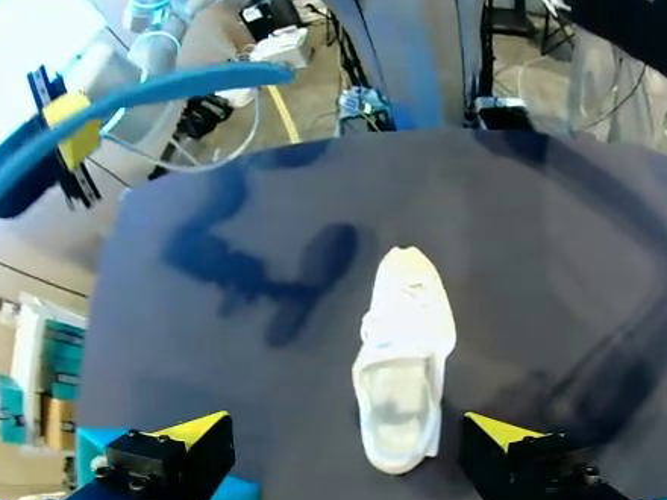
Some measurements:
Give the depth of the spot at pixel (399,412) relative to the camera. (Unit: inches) about 11.8 inches
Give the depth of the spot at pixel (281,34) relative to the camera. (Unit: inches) about 80.9 inches
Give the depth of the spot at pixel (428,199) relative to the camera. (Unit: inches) about 19.6 inches
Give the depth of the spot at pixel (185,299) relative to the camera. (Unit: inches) about 23.2 inches
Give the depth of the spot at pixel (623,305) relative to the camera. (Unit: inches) about 12.8 inches
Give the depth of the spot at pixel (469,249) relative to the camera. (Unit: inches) about 17.4 inches
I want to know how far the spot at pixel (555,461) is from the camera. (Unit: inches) about 2.0 inches
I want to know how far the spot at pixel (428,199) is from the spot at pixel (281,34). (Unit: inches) about 90.9 inches
